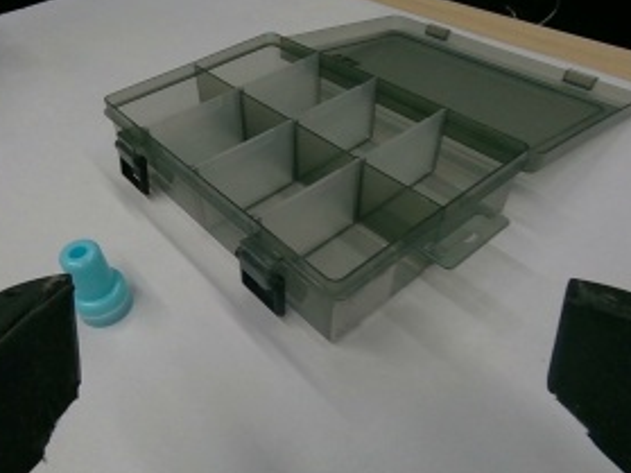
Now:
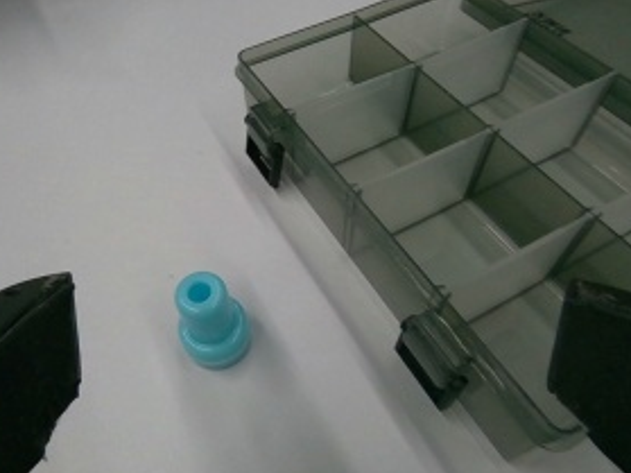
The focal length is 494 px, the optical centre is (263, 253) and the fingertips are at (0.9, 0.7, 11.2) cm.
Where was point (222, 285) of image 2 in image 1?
[97, 247]
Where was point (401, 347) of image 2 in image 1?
[244, 277]
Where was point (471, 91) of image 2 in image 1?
[292, 108]
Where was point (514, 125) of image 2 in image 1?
[309, 117]
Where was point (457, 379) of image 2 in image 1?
[275, 276]
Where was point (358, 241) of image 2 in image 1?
[209, 215]
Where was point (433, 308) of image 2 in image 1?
[253, 234]
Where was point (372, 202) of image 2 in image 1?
[208, 177]
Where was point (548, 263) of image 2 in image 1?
[348, 207]
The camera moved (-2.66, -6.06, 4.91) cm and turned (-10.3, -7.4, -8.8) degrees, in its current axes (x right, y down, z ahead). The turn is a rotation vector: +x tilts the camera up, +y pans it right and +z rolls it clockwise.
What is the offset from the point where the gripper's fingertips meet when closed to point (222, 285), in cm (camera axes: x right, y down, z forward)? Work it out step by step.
Same point in image 1: (97, 247)
Lens distortion: small
Without the rotation = (97, 247) rotated by (10.3, 7.4, 8.8) degrees = (172, 139)
Shift in y = 139 - 285 = -146 px
Pixels from centre = 139 - 253 = -114 px
Depth = (focal length * move down - pixels from centre * move ahead) / shift = (494 * (-6.06) - (-114) * 4.91) / (-146) = (-2993.64 - (-559.74)) / (-146) = -2433.9 / (-146) = 16.7 cm
Right of the camera = (x - centre x) * depth / focal length = (222 - 263) * 16.7 / 494 = -1.4 cm
Down from the camera = (y - centre y) * depth / focal length = (285 - 253) * 16.7 / 494 = 1.1 cm
From the fingertips = (right, down, depth) - fingertips = (-1.4, 1.1, 16.7) - (0.9, 0.7, 11.2) = (-2.3, 0.4, 5.5) cm
Between the fingers? no
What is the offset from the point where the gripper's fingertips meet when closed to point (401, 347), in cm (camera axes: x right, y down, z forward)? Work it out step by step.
Same point in image 1: (244, 277)
Lens distortion: small
Without the rotation = (244, 277) rotated by (10.3, 7.4, 8.8) degrees = (311, 190)
Shift in y = 190 - 347 = -157 px
Pixels from centre = 190 - 253 = -63 px
Depth = (focal length * move down - pixels from centre * move ahead) / shift = (494 * (-6.06) - (-63) * 4.91) / (-157) = (-2993.64 - (-309.33)) / (-157) = -2684.31 / (-157) = 17.1 cm
Right of the camera = (x - centre x) * depth / focal length = (401 - 263) * 17.1 / 494 = 4.8 cm
Down from the camera = (y - centre y) * depth / focal length = (347 - 253) * 17.1 / 494 = 3.3 cm
From the fingertips = (right, down, depth) - fingertips = (4.8, 3.3, 17.1) - (0.9, 0.7, 11.2) = (3.9, 2.6, 5.9) cm
Between the fingers? no
